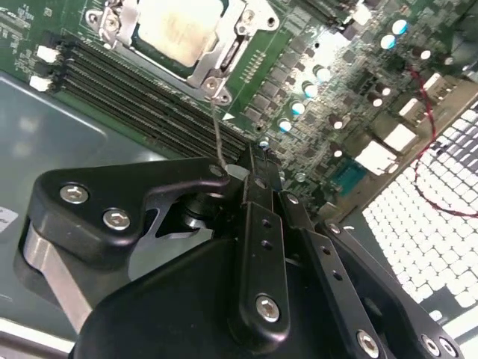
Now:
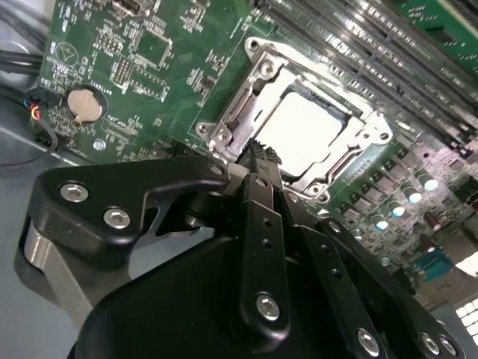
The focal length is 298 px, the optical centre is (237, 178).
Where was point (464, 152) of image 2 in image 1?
[343, 28]
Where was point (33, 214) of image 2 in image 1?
on the gripper
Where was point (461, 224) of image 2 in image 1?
[367, 128]
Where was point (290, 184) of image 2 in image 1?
[185, 79]
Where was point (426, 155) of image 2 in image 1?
[317, 44]
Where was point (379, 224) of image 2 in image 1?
[281, 125]
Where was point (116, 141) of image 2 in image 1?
[9, 36]
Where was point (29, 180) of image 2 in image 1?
out of view
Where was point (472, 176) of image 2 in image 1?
[367, 70]
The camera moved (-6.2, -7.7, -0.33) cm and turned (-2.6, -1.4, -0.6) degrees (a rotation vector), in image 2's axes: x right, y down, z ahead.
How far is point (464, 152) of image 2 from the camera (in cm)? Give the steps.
Same point in image 1: (343, 28)
Lens distortion: small
Without the rotation = (343, 28) rotated by (2.6, 1.4, 0.6) degrees = (356, 10)
Disparity in y = 10 - 152 = -142 px
Pixels from centre = 10 - 178 = -168 px
Depth = (focal length · move down - pixels from centre · move ahead) / disparity = (298 · (-7.7) - (-168) · (-0.33)) / (-142) = (-2294.6 - 55.44) / (-142) = -2350.04 / (-142) = 16.5 cm
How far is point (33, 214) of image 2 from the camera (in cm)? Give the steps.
Same point in image 1: it moves with the camera, so can't triangulate
Estimated depth ≈ 6.8 cm
